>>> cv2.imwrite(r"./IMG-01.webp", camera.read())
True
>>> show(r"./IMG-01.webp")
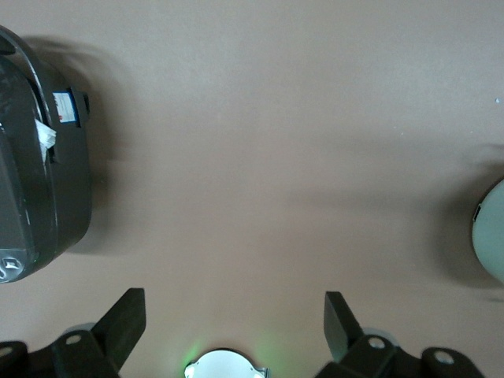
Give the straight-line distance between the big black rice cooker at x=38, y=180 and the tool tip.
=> About 419 mm
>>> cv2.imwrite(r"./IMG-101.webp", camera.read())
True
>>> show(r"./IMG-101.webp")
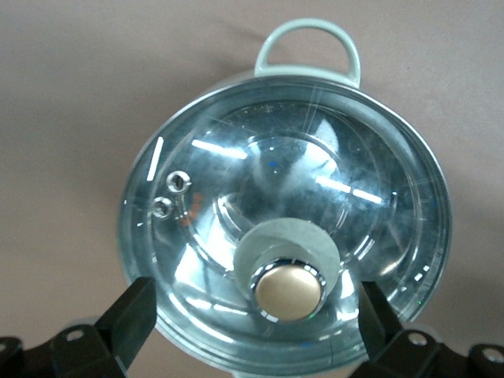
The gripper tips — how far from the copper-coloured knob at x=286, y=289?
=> About 31 mm
